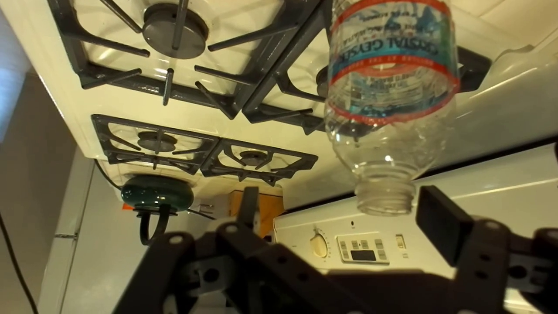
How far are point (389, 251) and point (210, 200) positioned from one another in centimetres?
78.6

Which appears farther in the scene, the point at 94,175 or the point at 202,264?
the point at 94,175

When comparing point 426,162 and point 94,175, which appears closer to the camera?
point 426,162

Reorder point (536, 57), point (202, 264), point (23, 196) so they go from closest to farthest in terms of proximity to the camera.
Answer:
point (202, 264)
point (536, 57)
point (23, 196)

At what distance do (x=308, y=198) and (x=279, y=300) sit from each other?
0.745 meters

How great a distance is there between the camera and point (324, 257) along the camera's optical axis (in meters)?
0.686

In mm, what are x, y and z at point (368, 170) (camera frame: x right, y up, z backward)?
(41, -5, -153)

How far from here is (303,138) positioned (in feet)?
2.015

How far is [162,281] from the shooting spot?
8.9 centimetres

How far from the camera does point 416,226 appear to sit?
17.73 inches

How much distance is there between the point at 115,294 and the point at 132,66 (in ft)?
3.916

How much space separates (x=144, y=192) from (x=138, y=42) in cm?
61.2

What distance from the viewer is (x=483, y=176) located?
0.368m

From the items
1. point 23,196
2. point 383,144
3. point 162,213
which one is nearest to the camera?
point 383,144

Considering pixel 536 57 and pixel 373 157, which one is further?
pixel 536 57

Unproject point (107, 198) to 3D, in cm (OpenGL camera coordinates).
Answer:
(-75.6, -17.1, -138.7)

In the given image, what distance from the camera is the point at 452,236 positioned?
13.1 centimetres

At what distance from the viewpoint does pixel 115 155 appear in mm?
726

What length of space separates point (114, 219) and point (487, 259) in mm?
1512

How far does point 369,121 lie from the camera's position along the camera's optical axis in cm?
14.7

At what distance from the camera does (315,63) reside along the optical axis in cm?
40.5

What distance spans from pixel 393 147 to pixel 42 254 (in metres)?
1.576

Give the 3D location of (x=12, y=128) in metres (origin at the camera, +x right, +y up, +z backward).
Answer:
(-1.168, 0.132, -1.391)
